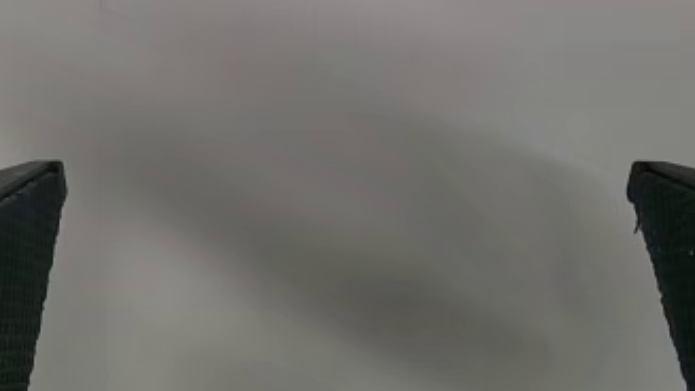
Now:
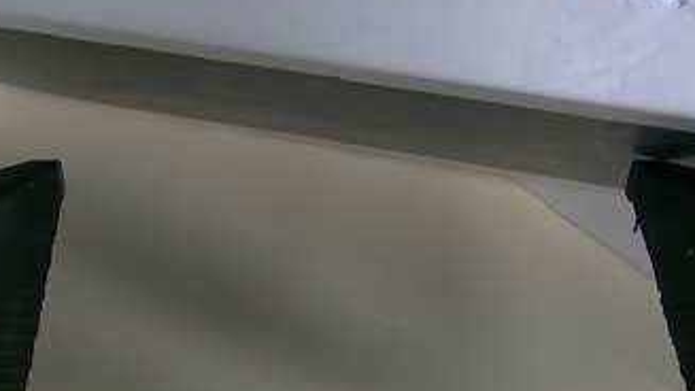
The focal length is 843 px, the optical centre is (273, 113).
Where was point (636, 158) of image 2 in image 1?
on the gripper
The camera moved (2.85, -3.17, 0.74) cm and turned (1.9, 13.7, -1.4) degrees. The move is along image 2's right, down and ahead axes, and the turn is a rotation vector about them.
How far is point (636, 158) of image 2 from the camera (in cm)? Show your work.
In image 1: it moves with the camera, so can't triangulate
Depth by eye: about 10.0 cm
